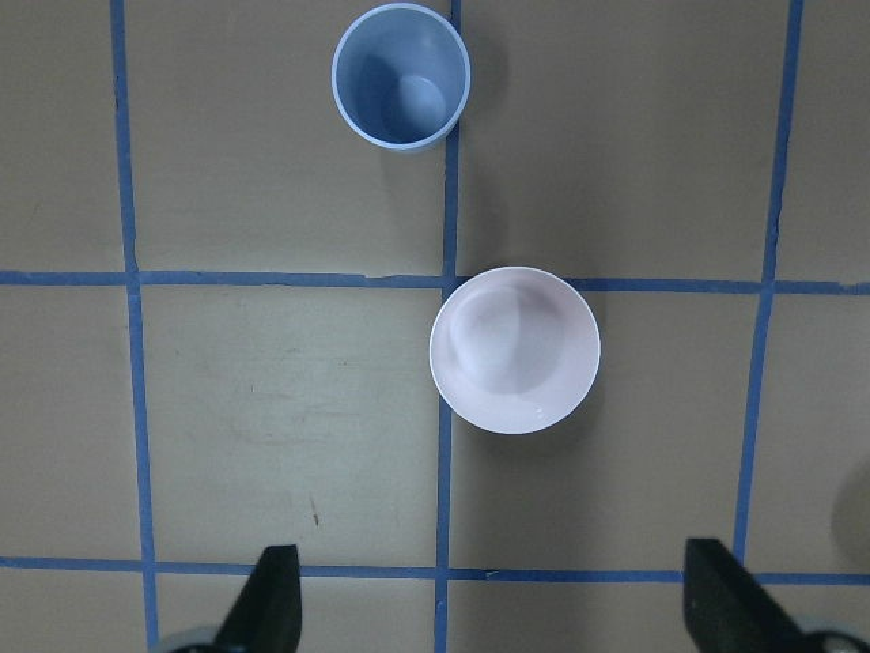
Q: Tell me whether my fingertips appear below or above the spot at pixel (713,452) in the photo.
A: Below
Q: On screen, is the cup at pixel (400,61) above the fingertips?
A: Yep
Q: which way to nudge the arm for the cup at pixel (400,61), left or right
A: Left
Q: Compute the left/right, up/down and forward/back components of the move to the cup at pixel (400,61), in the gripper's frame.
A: 40 mm left, 206 mm up, 289 mm forward
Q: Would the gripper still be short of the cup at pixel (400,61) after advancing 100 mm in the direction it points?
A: Yep
